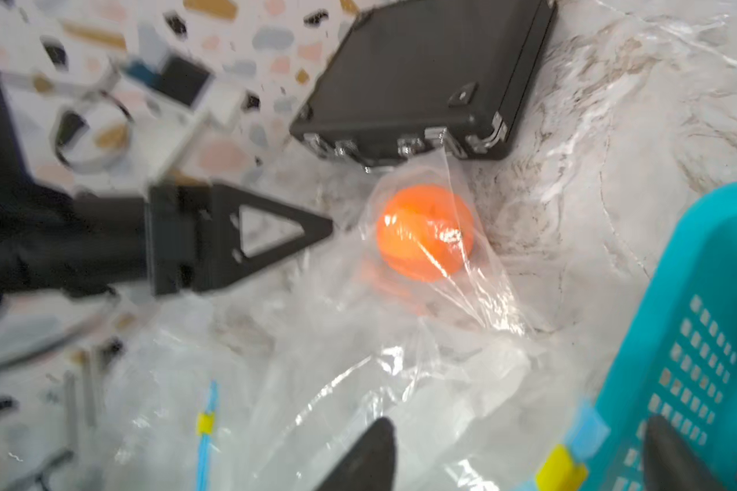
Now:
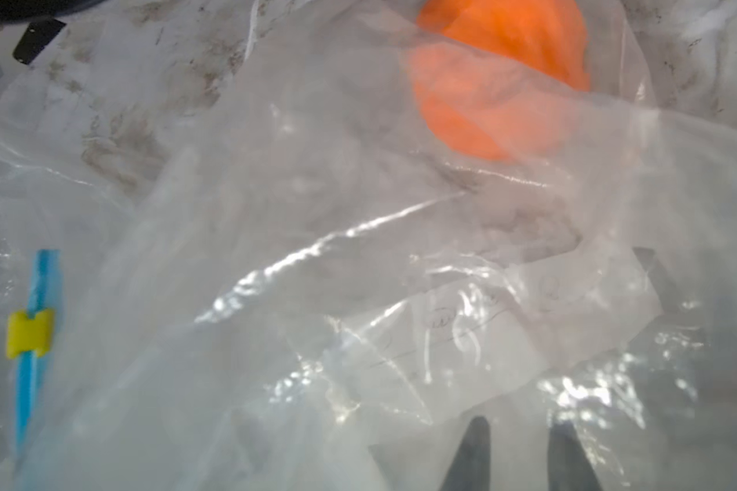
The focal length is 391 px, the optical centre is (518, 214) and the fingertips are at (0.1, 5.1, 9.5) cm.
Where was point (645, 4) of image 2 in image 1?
[521, 185]
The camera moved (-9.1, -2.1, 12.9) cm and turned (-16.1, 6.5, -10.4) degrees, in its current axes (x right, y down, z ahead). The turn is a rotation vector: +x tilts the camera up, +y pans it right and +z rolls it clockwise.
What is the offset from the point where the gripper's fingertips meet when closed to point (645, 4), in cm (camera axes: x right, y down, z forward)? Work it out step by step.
Same point in image 1: (521, 185)
Lens distortion: small
Corrected for the turn = (521, 185) rotated by (16.1, -6.5, 10.4) degrees = (491, 66)
Parallax in x = 491 - 645 = -154 px
Pixels from centre = 491 - 518 = -27 px
Depth = (focal length * move right - pixels from centre * move ahead) / parallax = (391 * (-9.1) - (-27) * 12.9) / (-154) = (-3558.1 - (-348.3)) / (-154) = -3209.8 / (-154) = 20.8 cm
Right of the camera: about 6.7 cm
Down from the camera: about -10.4 cm
From the fingertips = (right, down, depth) - fingertips = (6.7, -10.4, 20.8) - (0.1, 5.1, 9.5) = (6.6, -15.5, 11.3) cm
Is that point where the fingertips would close? no
